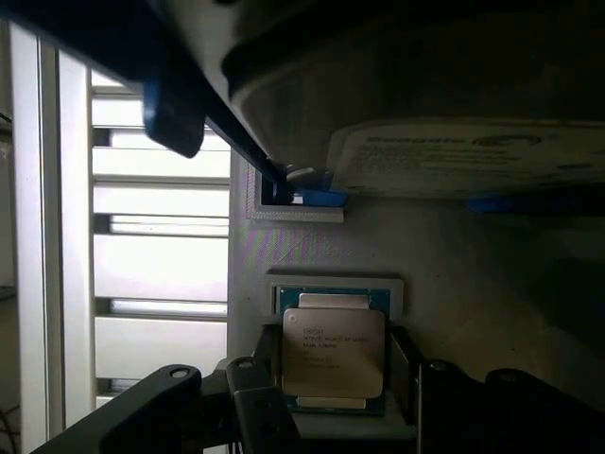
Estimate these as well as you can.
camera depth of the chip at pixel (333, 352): 6.0 inches
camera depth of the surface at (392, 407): 6.2 inches
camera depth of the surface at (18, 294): 6.9 inches
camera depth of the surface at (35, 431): 7.1 inches
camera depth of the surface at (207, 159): 6.7 inches
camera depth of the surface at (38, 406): 7.0 inches
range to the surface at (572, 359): 6.3 inches
